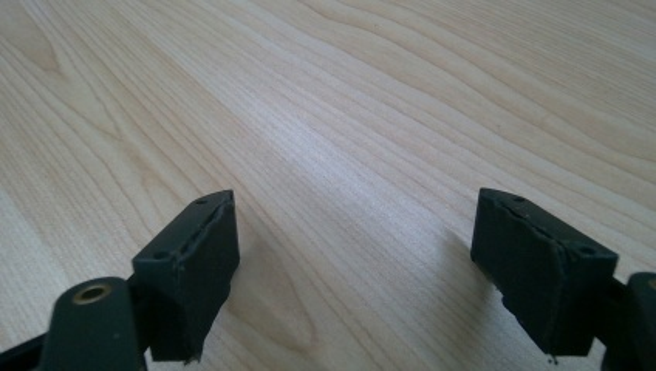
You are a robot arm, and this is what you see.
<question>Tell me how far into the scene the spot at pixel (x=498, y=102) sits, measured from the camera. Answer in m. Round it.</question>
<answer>0.14 m</answer>
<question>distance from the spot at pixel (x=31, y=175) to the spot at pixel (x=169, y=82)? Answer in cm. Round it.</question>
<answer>6 cm</answer>
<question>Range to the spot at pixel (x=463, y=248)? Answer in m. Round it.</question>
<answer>0.11 m</answer>
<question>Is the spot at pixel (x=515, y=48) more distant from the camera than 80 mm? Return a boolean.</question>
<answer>true</answer>
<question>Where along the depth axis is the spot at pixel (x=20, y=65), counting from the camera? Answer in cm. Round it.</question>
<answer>15 cm</answer>
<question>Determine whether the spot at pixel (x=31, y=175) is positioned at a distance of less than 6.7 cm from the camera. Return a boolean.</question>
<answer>false</answer>
